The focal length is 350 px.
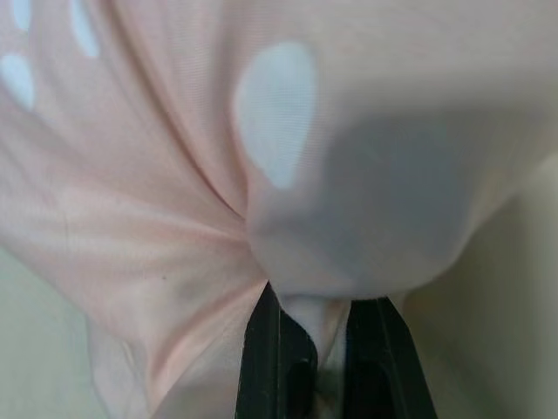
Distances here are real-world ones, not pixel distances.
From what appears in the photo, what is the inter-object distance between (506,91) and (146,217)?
3.75 inches

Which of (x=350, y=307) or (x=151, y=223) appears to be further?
(x=151, y=223)

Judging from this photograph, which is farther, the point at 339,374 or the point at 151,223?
the point at 151,223

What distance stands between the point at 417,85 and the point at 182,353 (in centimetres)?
9.9

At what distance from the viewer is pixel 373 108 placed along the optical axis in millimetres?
69

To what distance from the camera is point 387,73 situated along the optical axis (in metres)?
0.069

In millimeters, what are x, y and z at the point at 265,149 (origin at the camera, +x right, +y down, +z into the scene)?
(-3, -10, 64)

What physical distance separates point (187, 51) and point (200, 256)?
5.8cm

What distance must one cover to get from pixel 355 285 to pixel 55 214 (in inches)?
3.95

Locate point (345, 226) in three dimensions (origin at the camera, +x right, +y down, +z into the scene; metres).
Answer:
(0.012, 0.004, 0.064)

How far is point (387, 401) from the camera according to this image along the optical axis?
6.1 cm

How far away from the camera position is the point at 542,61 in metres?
0.071

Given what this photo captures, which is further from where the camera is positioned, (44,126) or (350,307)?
(44,126)

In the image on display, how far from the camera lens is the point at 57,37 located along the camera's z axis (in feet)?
0.288

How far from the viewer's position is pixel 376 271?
6.8 centimetres

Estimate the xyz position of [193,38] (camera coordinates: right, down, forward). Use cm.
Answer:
(-1.6, -3.1, 6.5)

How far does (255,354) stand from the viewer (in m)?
0.065

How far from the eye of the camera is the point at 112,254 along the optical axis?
11.1 cm

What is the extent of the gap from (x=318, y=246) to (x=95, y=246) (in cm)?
8.1

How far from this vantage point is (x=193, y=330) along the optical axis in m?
0.108
